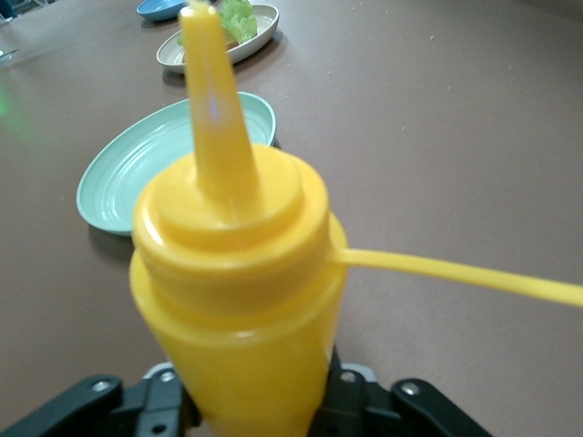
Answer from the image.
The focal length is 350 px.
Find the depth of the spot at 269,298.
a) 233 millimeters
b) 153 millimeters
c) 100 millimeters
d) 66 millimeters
d
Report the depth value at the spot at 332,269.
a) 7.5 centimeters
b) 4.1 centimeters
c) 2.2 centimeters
a
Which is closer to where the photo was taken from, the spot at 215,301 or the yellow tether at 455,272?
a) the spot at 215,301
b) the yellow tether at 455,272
a
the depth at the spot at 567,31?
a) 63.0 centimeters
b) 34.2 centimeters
b
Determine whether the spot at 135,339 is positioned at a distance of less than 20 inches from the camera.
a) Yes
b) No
a
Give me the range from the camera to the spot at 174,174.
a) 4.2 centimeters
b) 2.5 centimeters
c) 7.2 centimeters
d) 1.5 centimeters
c
